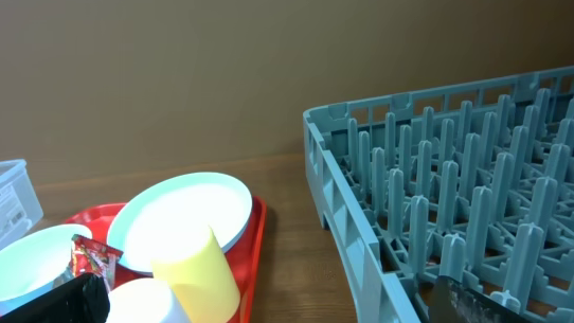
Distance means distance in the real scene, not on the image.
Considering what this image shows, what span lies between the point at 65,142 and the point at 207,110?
279 millimetres

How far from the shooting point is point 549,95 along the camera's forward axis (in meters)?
0.48

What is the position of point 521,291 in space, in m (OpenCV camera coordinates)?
(0.171, 0.096, 0.259)

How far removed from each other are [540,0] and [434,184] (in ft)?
1.14

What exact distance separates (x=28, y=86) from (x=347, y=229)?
0.60 meters

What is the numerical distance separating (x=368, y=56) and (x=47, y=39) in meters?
0.52

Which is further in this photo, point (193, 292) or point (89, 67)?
point (89, 67)

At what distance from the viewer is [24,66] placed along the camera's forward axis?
0.55 m

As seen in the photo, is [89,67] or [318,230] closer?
[318,230]

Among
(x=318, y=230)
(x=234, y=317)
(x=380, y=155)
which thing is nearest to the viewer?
(x=234, y=317)

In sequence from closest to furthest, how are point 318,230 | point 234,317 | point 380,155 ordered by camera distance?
point 234,317 → point 380,155 → point 318,230

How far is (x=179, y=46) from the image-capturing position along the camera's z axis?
1.786 ft

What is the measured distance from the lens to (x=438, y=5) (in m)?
0.53

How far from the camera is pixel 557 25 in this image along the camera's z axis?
547 mm

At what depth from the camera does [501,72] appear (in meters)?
0.57

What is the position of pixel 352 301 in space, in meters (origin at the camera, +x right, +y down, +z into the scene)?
(0.059, 0.128, 0.316)

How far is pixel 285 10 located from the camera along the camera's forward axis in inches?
20.74

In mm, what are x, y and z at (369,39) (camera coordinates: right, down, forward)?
(128, -191, 549)

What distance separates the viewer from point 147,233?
1.415 ft

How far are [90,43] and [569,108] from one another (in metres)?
0.72

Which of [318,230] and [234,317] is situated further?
[318,230]

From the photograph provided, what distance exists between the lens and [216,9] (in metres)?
0.52

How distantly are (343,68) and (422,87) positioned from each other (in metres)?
0.14
